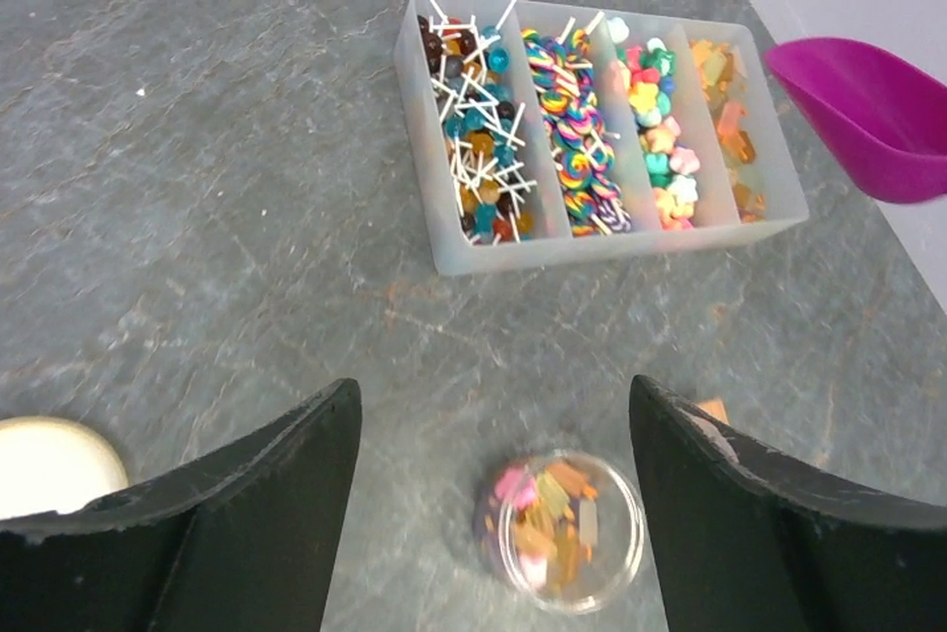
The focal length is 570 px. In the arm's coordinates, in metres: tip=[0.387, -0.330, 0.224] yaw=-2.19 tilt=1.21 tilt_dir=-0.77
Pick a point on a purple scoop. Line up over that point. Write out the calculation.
Purple scoop: pixel (946, 129)
Spot straight below the gripper: (371, 451)
Gap right in the image ≈ 0.224 m
Gap up in the image ≈ 0.134 m
Image right, in the arm's axes = (cos(yaw), sin(yaw)) = (cos(-2.19), sin(-2.19)) = (-0.580, -0.814)
Image up, in the arm's axes = (-sin(yaw), cos(yaw)) = (0.814, -0.580)
Move = gap right · image right + gap up · image up = 0.224 · (-0.580, -0.814) + 0.134 · (0.814, -0.580) = (-0.021, -0.260) m
New position = tip + move = (0.387, -0.330) + (-0.021, -0.260) = (0.366, -0.590) m
Distance to move = √((-0.021)² + (-0.260)²) = 0.261 m
Lined up to begin with (within 0.02 m)? 0.261 ≥ 0.02, so no
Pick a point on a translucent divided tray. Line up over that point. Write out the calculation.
Translucent divided tray: pixel (719, 231)
Spot straight below the gripper: (371, 451)
Gap right in the image ≈ 0.229 m
Gap up in the image ≈ 0.153 m
Image right, in the arm's axes = (cos(yaw), sin(yaw)) = (cos(-2.19), sin(-2.19)) = (-0.580, -0.814)
Image up, in the arm's axes = (-sin(yaw), cos(yaw)) = (0.814, -0.580)
Move = gap right · image right + gap up · image up = 0.229 · (-0.580, -0.814) + 0.153 · (0.814, -0.580) = (-0.008, -0.275) m
New position = tip + move = (0.387, -0.330) + (-0.008, -0.275) = (0.379, -0.605) m
Distance to move = √((-0.008)² + (-0.275)²) = 0.275 m
Lined up to begin with (within 0.02 m)? 0.275 ≥ 0.02, so no
